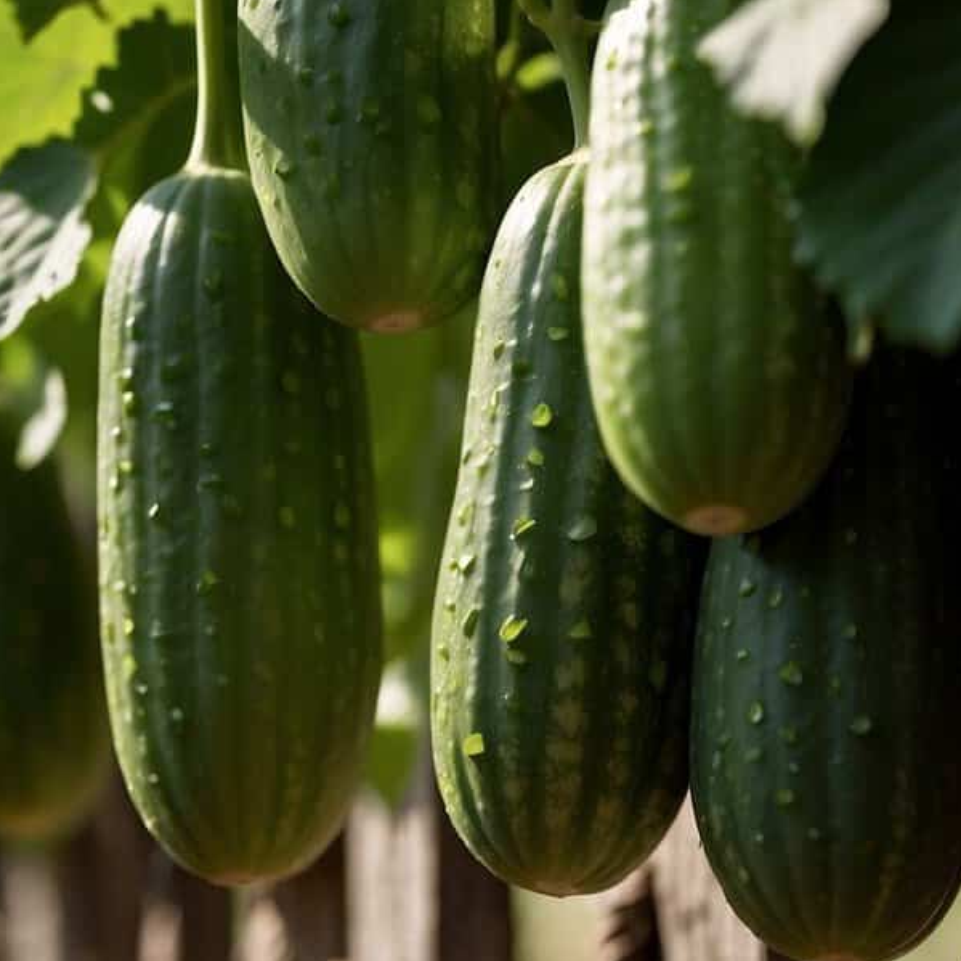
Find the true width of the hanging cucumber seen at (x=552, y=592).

4.9cm

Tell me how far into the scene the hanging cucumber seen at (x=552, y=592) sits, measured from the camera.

62.8cm

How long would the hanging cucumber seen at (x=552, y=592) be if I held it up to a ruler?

13.5cm

